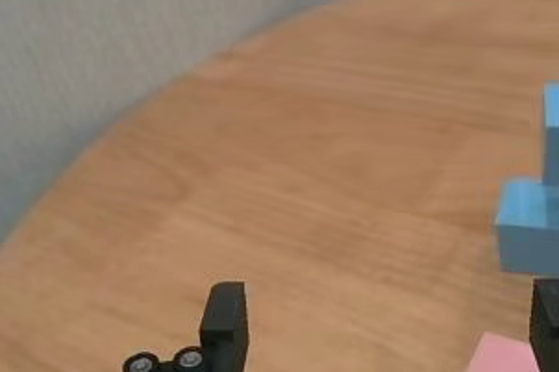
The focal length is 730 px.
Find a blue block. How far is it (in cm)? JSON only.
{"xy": [534, 213], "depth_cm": 30.9}
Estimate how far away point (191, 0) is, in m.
0.541
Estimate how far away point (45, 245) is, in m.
0.418
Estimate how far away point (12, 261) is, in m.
0.411
